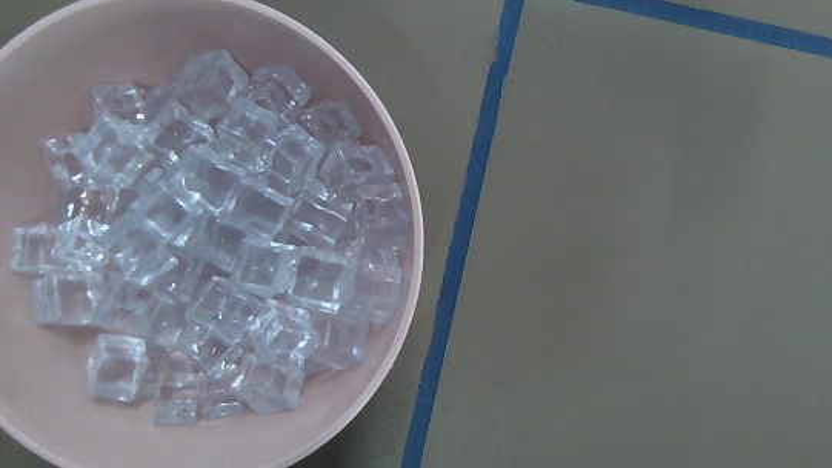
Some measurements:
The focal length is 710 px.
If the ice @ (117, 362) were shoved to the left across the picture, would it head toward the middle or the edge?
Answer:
The edge.
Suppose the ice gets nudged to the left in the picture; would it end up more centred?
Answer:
No.
